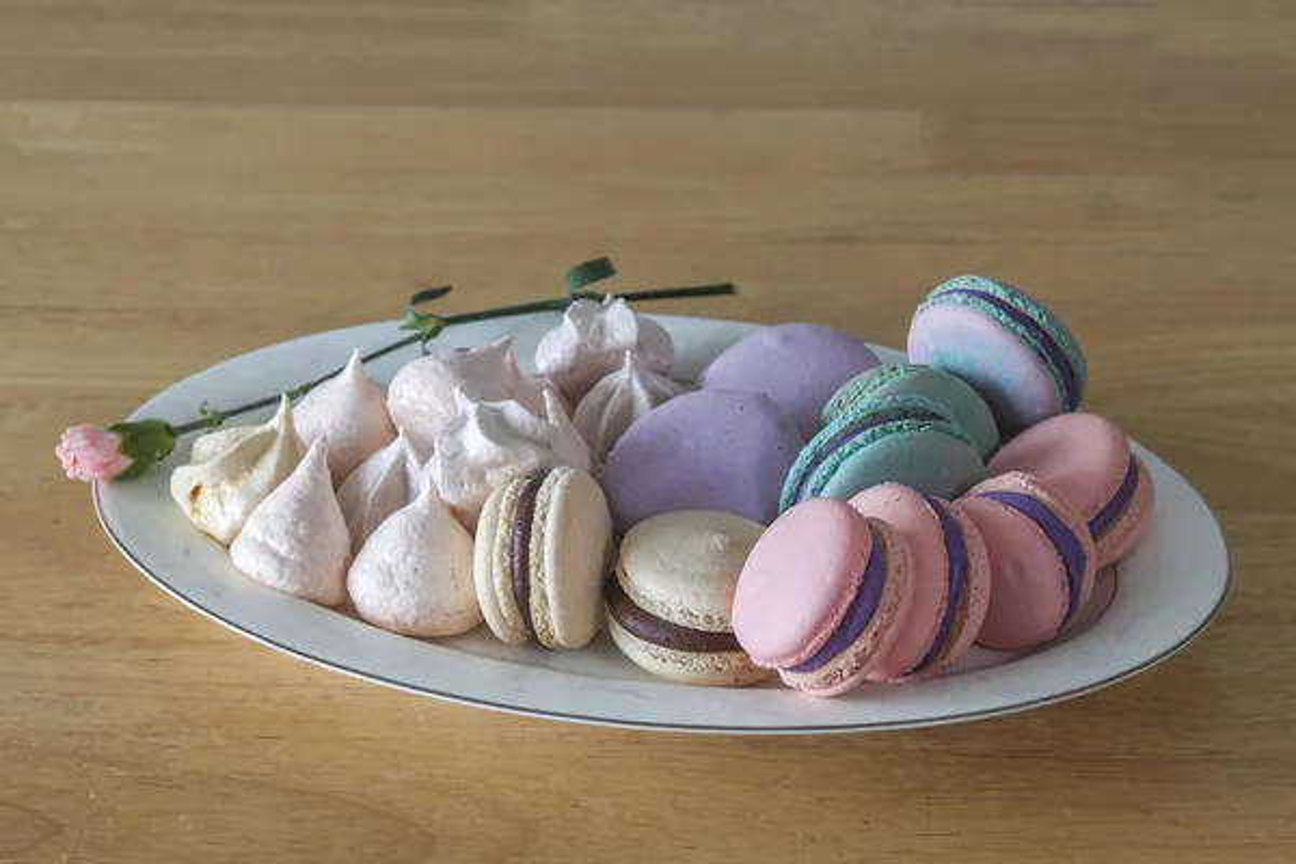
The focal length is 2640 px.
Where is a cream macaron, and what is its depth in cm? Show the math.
Pixel: (543, 558)
Opposite edges: (536, 640), (554, 469)
Size in the image = √((554 - 536)² + (640 - 469)²) = 172 px
Actual size ≈ 4.3 cm
Depth = focal length × actual size / size in the image = 2640 × 4.3 / 172 = 66.0 cm
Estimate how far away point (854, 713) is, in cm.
62.2
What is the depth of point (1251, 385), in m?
0.854
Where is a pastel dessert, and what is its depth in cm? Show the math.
Pixel: (703, 459)
Opposite edges: (603, 482), (800, 435)
Size in the image = √((800 - 603)² + (482 - 435)²) = 203 px
Actual size ≈ 5.4 cm
Depth = focal length × actual size / size in the image = 2640 × 5.4 / 203 = 70.2 cm
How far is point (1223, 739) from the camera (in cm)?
66.7
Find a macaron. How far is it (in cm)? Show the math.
Pixel: (886, 452)
Opposite edges: (793, 465), (970, 441)
Size in the image = √((970 - 793)² + (465 - 441)²) = 179 px
Actual size ≈ 4.6 cm
Depth = focal length × actual size / size in the image = 2640 × 4.6 / 179 = 67.8 cm
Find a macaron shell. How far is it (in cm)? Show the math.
Pixel: (921, 573)
Opposite edges: (906, 487), (916, 664)
Size in the image = √((916 - 906)² + (664 - 487)²) = 177 px
Actual size ≈ 4.3 cm
Depth = focal length × actual size / size in the image = 2640 × 4.3 / 177 = 64.1 cm
